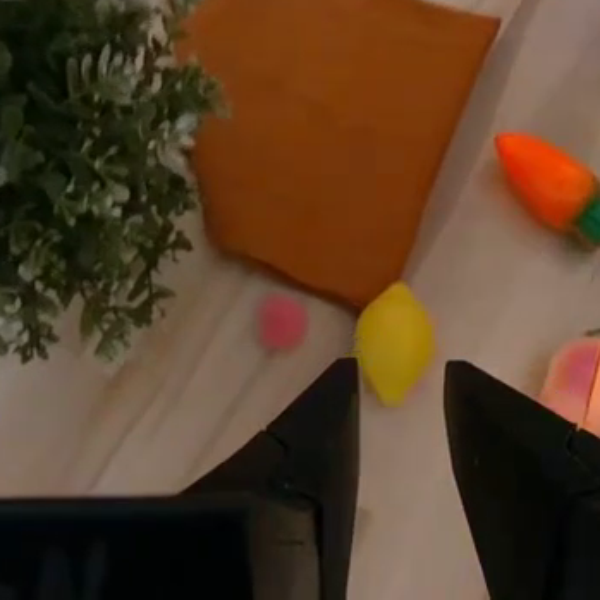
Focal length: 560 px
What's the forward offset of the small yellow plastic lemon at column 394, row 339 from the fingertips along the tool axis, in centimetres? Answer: 16.7 centimetres from the fingertips.
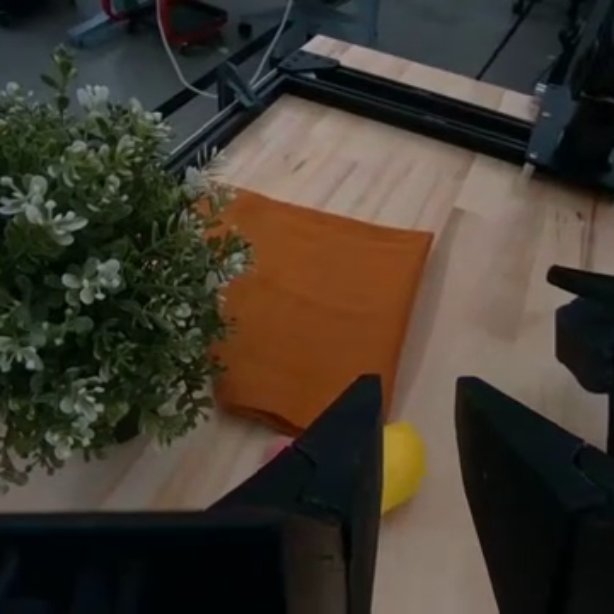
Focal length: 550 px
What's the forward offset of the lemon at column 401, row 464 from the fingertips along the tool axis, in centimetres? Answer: 18.1 centimetres from the fingertips.
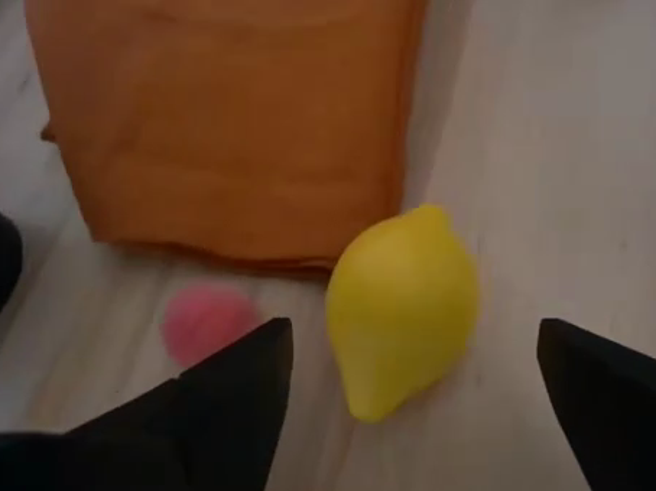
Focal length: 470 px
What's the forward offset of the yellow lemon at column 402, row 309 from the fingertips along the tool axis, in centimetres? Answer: 1.1 centimetres from the fingertips.
